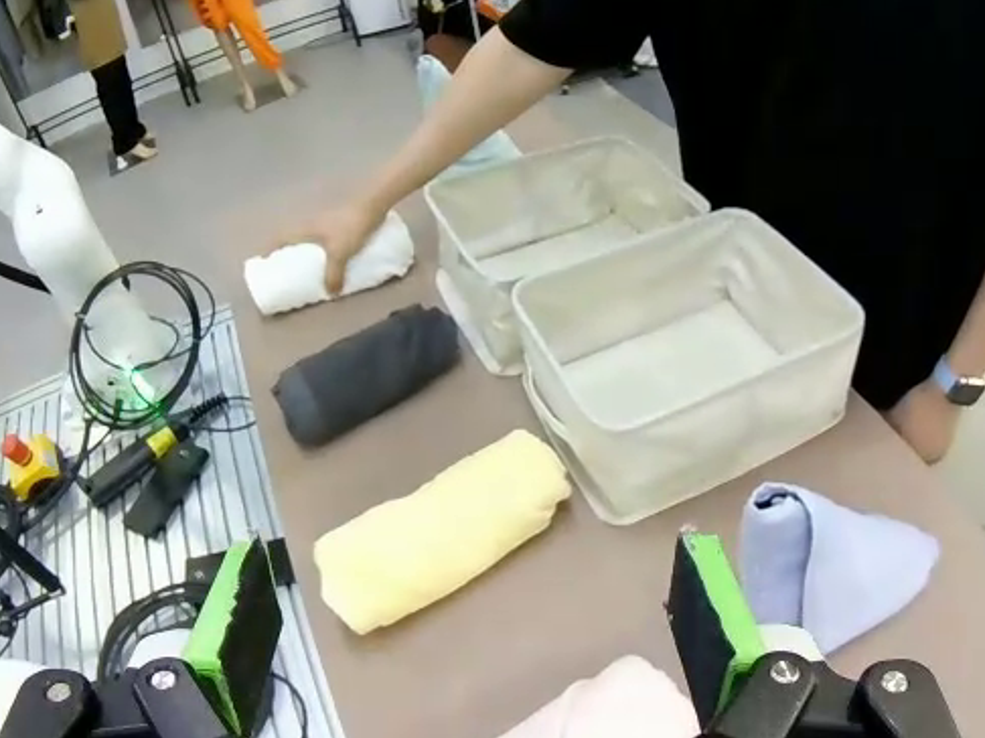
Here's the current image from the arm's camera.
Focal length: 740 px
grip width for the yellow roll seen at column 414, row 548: 9.0 cm
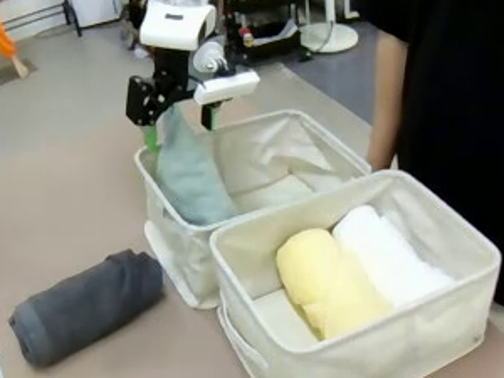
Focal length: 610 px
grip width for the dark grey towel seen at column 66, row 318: 8.4 cm
